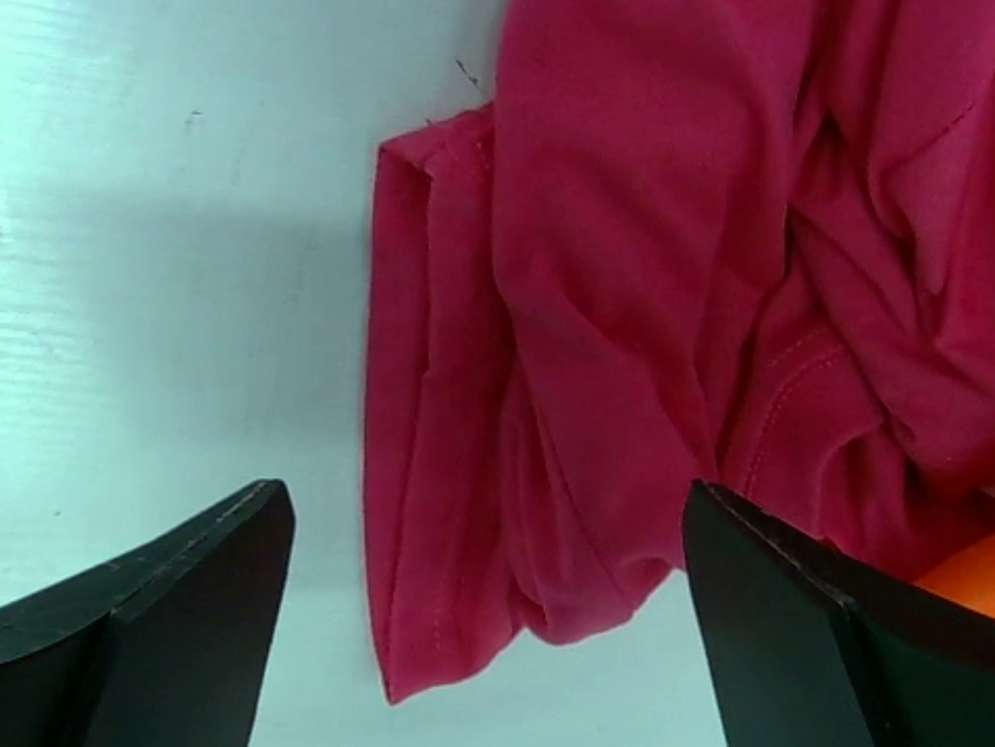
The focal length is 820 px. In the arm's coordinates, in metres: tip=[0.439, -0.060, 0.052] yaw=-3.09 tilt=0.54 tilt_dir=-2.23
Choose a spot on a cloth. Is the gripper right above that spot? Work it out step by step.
Cloth: pixel (742, 244)
Where the gripper would land: (419, 402)
Offset right in the image: about 0.070 m
Offset up in the image: about 0.032 m
Image right, in the arm's axes = (cos(yaw), sin(yaw)) = (cos(-3.09), sin(-3.09)) = (-0.999, -0.052)
Image up, in the arm's axes = (-sin(yaw), cos(yaw)) = (0.052, -0.999)
Move = offset right * image right + offset up * image up = 0.070 * (-0.999, -0.052) + 0.032 * (0.052, -0.999) = (-0.068, -0.036) m
Goal = tip + move = (0.439, -0.060) + (-0.068, -0.036) = (0.371, -0.096) m
Length of the move = sqrt((-0.068)^2 + (-0.036)^2) = 0.077 m
Lined up (within 0.02 m)? 0.077 >= 0.02, so no
